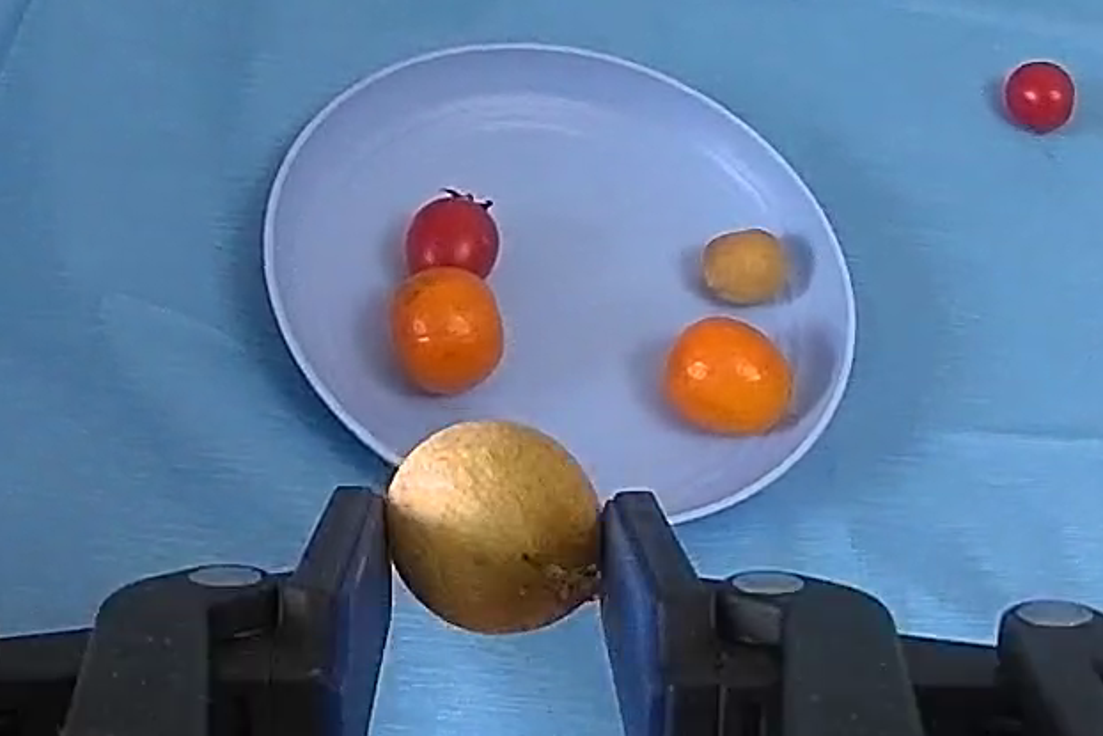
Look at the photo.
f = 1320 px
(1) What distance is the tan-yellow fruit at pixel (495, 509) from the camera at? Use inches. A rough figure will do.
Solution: About 5 in.
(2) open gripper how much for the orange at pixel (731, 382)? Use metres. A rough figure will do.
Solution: About 0.04 m.
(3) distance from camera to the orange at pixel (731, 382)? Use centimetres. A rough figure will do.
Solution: About 40 cm.
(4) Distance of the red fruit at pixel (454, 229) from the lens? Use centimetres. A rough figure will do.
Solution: About 42 cm.
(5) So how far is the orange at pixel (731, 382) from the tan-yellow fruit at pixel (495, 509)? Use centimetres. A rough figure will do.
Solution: About 28 cm.
